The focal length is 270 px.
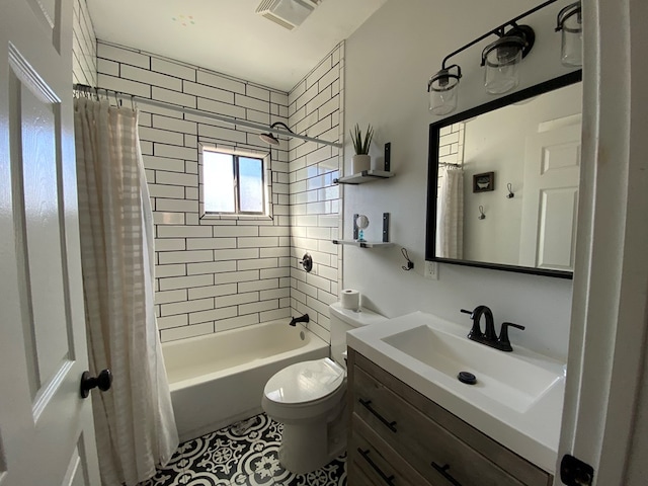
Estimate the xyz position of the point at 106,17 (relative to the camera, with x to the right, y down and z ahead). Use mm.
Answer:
(-1369, -1420, 1679)

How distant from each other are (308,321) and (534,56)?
220 cm

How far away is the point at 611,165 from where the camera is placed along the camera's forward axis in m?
0.35

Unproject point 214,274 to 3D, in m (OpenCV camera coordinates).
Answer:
(-0.98, 0.29, 2.39)

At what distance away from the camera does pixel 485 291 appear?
116 centimetres

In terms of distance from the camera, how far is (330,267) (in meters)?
2.14

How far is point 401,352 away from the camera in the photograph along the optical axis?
0.99m

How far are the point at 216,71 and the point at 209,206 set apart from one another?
1144 mm

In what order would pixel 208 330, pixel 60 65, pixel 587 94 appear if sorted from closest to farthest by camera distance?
pixel 587 94 → pixel 60 65 → pixel 208 330

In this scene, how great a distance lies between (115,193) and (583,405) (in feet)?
5.84

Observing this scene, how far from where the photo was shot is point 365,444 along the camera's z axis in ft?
3.70

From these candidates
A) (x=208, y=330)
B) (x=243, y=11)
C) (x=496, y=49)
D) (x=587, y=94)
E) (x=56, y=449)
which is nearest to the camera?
(x=587, y=94)

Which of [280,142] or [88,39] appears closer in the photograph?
[88,39]

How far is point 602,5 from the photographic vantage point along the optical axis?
1.14 feet

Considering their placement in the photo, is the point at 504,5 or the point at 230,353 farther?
the point at 230,353

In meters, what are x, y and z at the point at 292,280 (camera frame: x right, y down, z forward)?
(-0.33, 0.39, 2.72)

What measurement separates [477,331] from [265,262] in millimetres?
1950

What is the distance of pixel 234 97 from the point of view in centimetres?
238

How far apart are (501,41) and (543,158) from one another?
17.6 inches

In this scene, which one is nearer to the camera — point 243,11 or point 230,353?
point 243,11

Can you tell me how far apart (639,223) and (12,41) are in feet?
3.21

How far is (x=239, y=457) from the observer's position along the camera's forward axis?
5.20 feet

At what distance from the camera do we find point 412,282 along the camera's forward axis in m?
1.47
